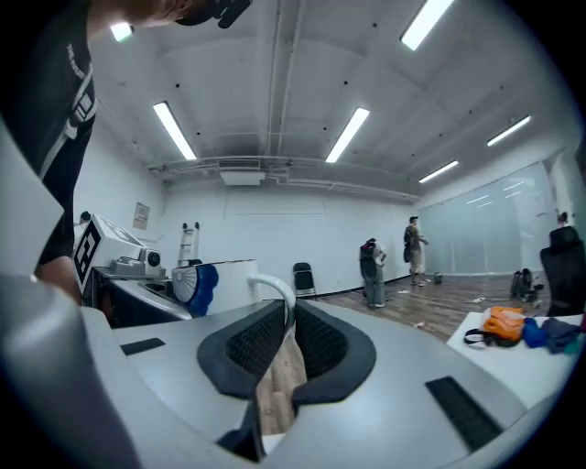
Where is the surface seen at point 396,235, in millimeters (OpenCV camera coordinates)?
(3489, 142, 3908)

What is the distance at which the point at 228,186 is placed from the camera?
3.335 metres

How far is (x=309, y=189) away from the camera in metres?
3.723

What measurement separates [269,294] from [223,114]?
12.396 ft

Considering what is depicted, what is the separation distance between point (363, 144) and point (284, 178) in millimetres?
2246

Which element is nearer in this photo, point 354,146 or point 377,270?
point 377,270

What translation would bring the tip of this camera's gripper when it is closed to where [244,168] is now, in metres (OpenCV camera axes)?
(-0.982, -1.417, 2.630)

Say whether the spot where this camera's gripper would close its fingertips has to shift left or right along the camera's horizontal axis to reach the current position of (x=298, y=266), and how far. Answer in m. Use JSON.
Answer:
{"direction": "right", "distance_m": 0.174}

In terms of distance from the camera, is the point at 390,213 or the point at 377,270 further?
the point at 390,213

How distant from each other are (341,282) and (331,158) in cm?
299.2

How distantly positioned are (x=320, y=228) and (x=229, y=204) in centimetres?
239.8

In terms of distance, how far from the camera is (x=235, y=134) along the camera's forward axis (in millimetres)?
2341

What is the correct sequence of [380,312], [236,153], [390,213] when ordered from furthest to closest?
1. [390,213]
2. [236,153]
3. [380,312]

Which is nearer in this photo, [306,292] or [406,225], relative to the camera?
[306,292]

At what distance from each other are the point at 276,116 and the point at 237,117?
70.3 cm

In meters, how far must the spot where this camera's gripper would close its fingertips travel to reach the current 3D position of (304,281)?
3.240

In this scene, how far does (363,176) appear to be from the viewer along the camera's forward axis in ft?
12.186

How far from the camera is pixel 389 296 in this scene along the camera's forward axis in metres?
2.587

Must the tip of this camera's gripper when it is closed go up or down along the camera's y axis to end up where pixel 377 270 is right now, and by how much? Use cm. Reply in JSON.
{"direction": "down", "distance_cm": 66.0}

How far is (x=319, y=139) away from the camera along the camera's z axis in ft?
9.504

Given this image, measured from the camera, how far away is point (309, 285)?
310.6cm

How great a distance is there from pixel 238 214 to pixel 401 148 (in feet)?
15.724

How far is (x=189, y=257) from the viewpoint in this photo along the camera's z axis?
275.2 cm

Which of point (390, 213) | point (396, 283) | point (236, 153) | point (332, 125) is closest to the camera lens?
point (332, 125)

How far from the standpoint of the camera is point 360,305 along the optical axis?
241.7 cm

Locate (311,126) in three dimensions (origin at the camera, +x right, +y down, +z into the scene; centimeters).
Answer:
(44.3, -224.2, 252.9)

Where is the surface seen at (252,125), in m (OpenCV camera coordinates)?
(-0.739, -2.032, 2.202)
